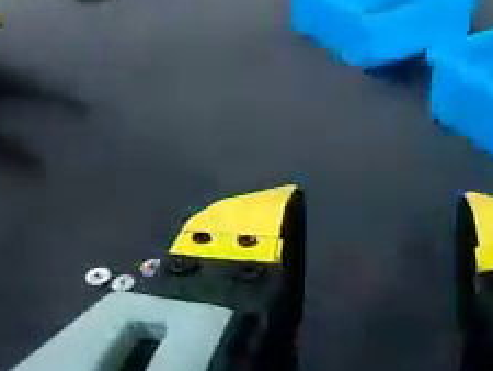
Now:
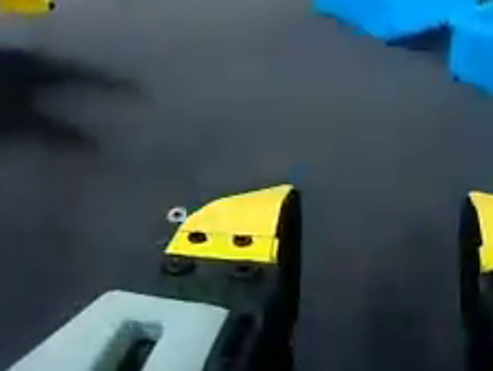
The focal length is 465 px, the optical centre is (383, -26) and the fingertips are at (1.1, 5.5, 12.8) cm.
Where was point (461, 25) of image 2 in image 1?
[443, 61]
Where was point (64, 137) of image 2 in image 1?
[20, 152]
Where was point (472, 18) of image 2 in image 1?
[457, 54]
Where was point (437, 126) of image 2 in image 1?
[417, 166]
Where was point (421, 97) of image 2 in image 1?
[400, 136]
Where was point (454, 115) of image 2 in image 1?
[435, 157]
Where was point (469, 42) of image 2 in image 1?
[452, 82]
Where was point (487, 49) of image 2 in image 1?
[471, 93]
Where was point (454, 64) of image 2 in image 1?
[435, 105]
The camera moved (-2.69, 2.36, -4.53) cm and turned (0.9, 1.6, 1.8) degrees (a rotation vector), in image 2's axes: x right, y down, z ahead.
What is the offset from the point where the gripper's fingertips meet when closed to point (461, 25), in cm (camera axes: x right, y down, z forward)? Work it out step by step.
Match in image 1: (443, 61)
Lens distortion: small
With the camera's turn undone = (443, 61) rotated by (-0.9, -1.6, -1.8) degrees = (433, 67)
Parallax in y = 67 - 25 = 42 px
Pixels from centre = 67 - (-26) = 93 px
Depth = (focal length · move down - pixels from centre · move ahead) / parallax = (465 · 2.36 - 93 · (-4.53)) / 42 = (1097.4 - (-421.29)) / 42 = 1518.69 / 42 = 36.2 cm
Right of the camera = (x - centre x) · depth / focal length = (461 - 383) · 36.2 / 465 = 6.1 cm
Down from the camera = (y - centre y) · depth / focal length = (25 - (-26)) · 36.2 / 465 = 4.0 cm
Offset = (right, down, depth) - fingertips = (6.1, 4.0, 36.2) - (1.1, 5.5, 12.8) = (5.0, -1.5, 23.4) cm
Is that point where the fingertips would close? no
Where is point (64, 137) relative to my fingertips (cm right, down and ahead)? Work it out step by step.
Match in image 1: (20, 152)
Lens distortion: too large to triangulate
Depth by eye ≈ 21.8 cm
Right of the camera ≈ -19.1 cm
Down from the camera ≈ 9.8 cm
Offset = (right, down, depth) - fingertips = (-19.1, 9.8, 21.8) - (1.1, 5.5, 12.8) = (-20.2, 4.3, 9.0) cm
Is that point where the fingertips would close? no
